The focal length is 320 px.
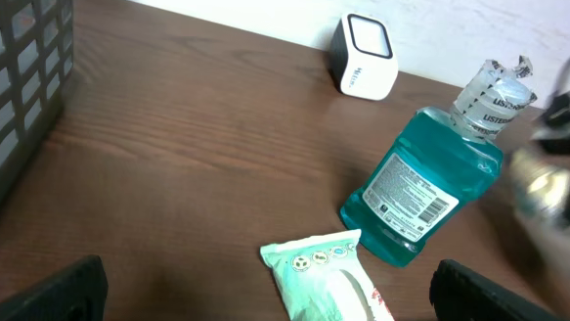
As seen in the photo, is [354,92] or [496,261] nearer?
[496,261]

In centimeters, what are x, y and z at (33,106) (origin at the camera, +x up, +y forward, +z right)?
(3.8, 21.5, -17.5)

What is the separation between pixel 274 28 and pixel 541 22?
512 mm

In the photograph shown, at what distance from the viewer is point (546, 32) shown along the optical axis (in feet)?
2.077

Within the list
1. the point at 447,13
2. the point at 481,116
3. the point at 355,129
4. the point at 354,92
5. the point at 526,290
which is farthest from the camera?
the point at 447,13

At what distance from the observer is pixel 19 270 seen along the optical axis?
0.191 meters

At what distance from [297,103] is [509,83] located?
27.4 centimetres

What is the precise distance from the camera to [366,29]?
1.633ft

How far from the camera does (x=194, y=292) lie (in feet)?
0.709

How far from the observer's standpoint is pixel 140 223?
9.42 inches

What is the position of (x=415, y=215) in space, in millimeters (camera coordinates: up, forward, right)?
(-43, 249, 101)

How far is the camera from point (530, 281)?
1.086 feet

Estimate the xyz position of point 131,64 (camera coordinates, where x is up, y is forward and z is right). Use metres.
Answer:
(0.117, 0.380, -0.186)

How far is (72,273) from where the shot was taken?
0.077 m

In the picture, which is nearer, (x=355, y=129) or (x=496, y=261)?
(x=496, y=261)

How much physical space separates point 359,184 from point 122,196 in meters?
0.238

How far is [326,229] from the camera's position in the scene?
29.4 centimetres

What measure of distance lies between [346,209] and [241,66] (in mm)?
274

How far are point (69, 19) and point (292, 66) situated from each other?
0.326m

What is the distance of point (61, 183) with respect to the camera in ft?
0.791

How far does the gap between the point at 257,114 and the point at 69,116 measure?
0.639ft

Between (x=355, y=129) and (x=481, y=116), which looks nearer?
(x=481, y=116)

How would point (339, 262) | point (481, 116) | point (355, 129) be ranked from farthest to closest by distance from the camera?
point (355, 129) → point (339, 262) → point (481, 116)
